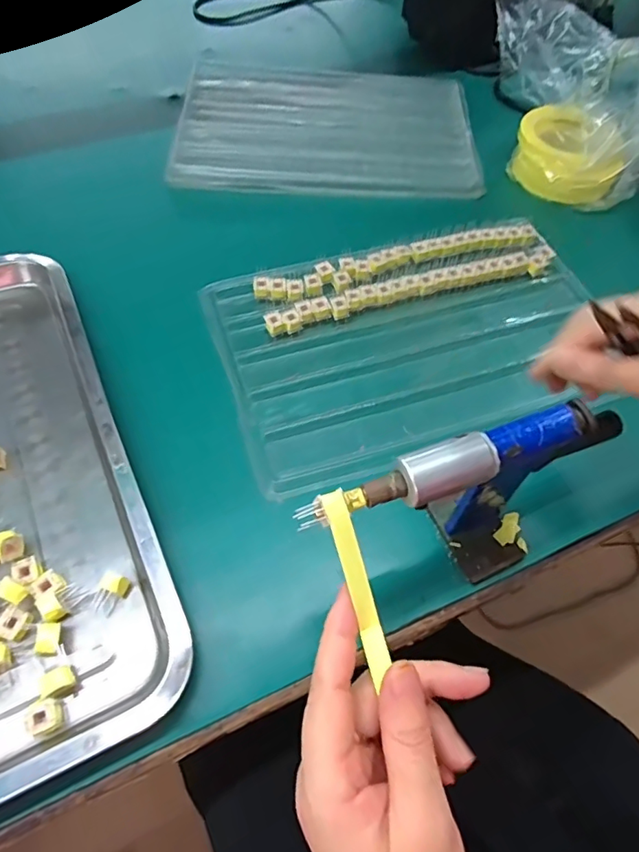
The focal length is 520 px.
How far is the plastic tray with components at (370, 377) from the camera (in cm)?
43.2
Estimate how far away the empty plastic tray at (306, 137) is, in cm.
58.5
